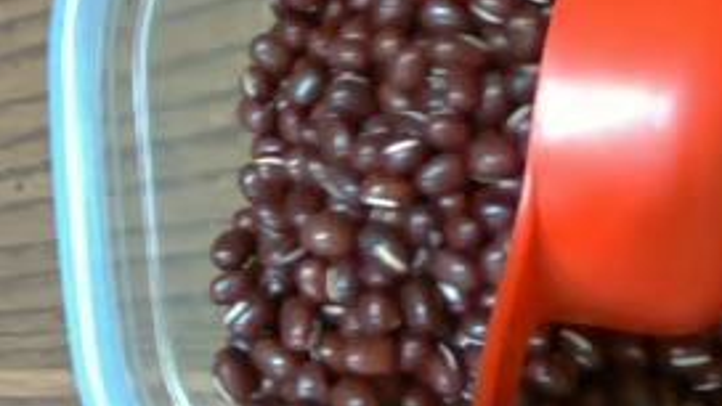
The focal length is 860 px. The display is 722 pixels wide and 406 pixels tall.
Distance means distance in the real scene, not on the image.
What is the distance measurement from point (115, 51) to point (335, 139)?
33 mm

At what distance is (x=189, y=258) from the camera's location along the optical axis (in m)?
0.210

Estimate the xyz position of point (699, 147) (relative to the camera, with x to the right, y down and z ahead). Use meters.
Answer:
(0.038, -0.006, 0.092)

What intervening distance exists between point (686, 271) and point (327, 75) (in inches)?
2.52

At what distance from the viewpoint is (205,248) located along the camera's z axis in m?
0.208

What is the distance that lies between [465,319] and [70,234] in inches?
2.22

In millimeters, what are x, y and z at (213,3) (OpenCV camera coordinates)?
(-33, -46, 206)

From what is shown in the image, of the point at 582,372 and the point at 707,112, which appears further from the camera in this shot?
the point at 582,372

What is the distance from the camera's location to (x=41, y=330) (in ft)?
0.751

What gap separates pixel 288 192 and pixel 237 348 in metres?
0.025

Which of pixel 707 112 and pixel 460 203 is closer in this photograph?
pixel 707 112

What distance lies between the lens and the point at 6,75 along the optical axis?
23.2cm

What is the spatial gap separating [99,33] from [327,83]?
3.3cm

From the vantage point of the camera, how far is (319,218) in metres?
0.130

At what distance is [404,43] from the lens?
0.128 meters

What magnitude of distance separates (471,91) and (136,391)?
6.3 centimetres

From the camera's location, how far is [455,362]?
0.121 metres

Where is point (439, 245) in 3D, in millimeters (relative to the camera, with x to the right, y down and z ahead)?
(12, 6, 123)

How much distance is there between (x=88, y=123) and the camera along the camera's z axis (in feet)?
0.418

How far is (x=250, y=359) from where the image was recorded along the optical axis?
0.137 meters
